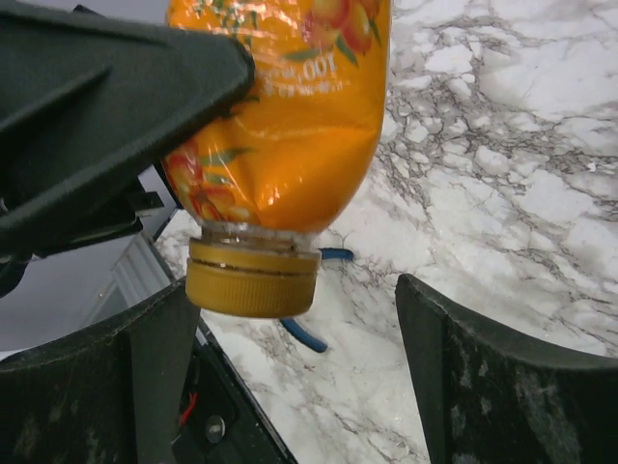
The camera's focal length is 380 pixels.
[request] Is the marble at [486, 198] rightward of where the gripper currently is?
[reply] yep
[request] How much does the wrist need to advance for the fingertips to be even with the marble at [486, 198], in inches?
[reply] Around 7 in to go.
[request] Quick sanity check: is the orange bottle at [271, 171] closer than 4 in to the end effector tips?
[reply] yep
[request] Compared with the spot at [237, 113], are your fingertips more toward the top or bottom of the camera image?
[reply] The fingertips are closer to the bottom edge than the spot at [237, 113].
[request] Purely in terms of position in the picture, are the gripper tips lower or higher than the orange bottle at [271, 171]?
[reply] The gripper tips are lower in the picture.
